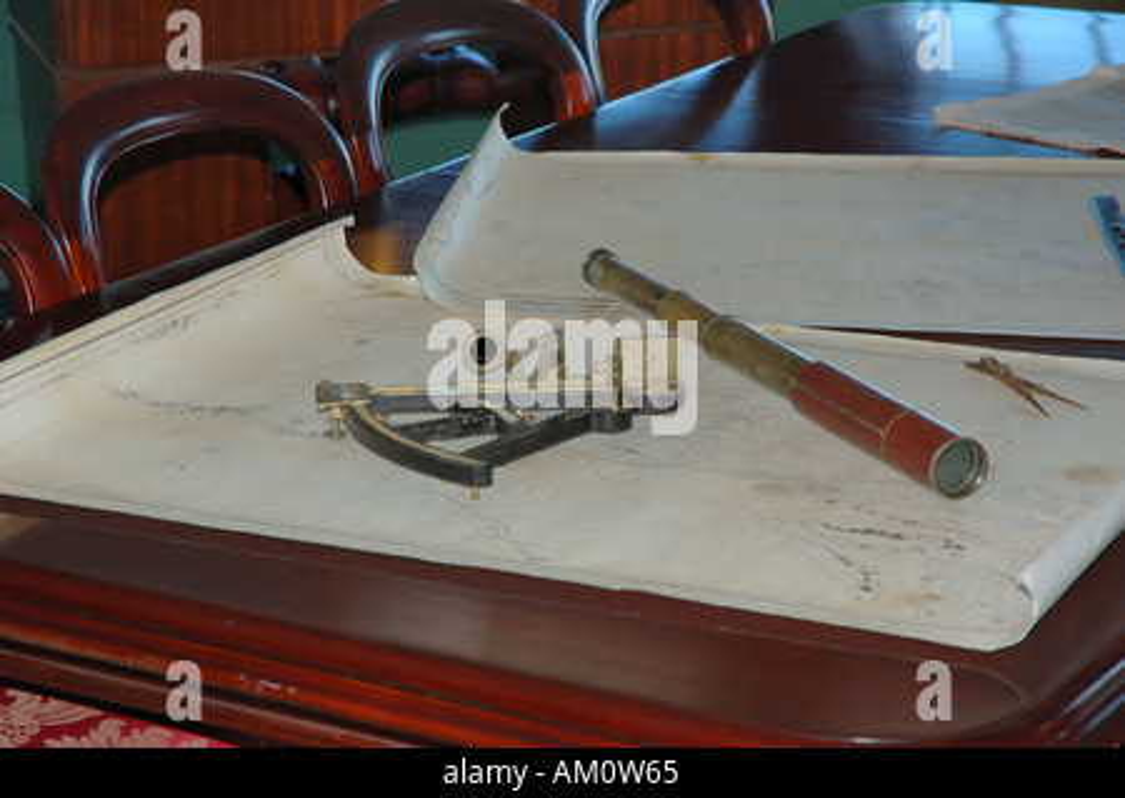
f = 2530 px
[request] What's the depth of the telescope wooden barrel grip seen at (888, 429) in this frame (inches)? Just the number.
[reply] 84.3
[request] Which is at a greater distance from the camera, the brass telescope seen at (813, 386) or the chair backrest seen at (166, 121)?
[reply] chair backrest
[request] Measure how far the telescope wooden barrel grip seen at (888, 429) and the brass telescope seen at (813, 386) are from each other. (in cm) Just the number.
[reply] 12.2
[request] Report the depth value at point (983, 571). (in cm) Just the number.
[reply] 199.5
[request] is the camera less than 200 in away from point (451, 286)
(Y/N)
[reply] Y
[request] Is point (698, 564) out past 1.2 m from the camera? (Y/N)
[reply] Y
